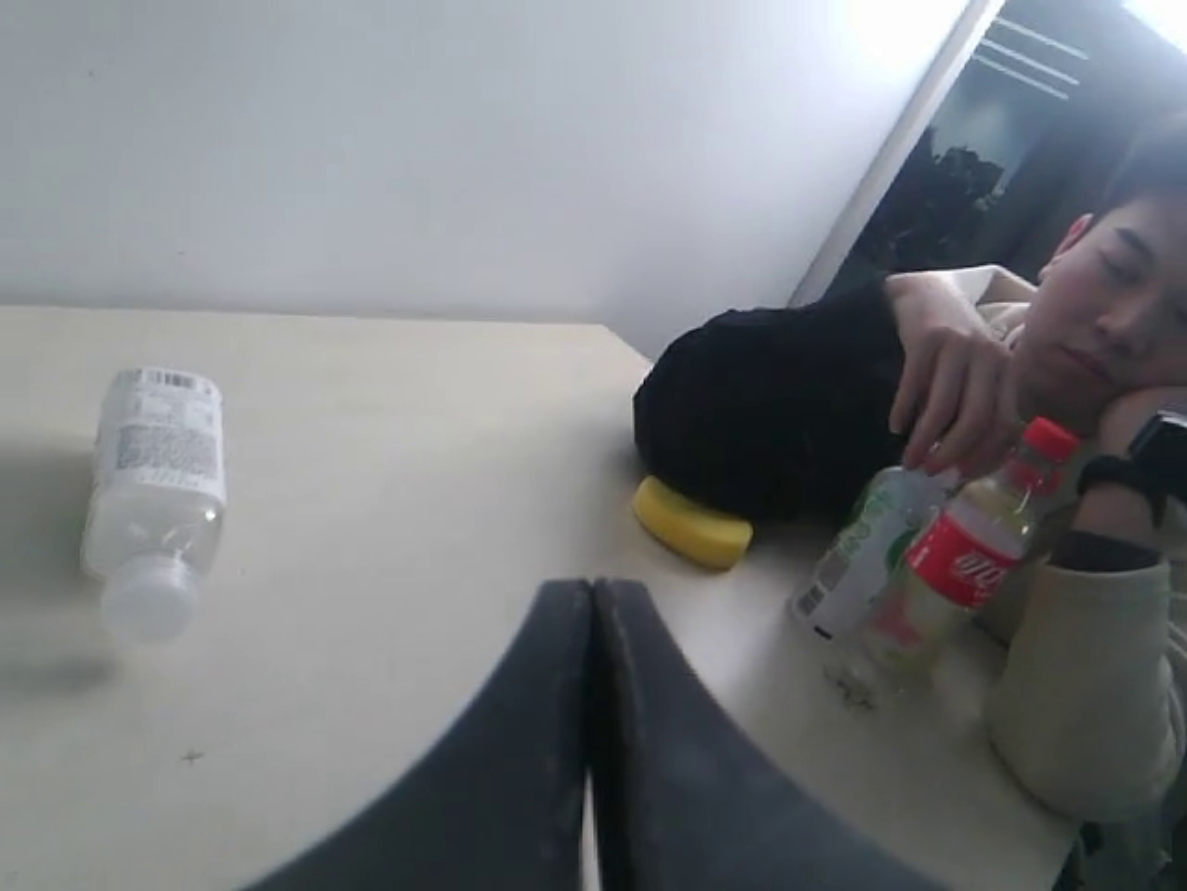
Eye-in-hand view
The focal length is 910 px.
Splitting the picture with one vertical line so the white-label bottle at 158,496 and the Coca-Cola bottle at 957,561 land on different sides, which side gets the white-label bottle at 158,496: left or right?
left
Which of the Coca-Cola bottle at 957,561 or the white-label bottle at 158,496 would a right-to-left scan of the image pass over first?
the Coca-Cola bottle
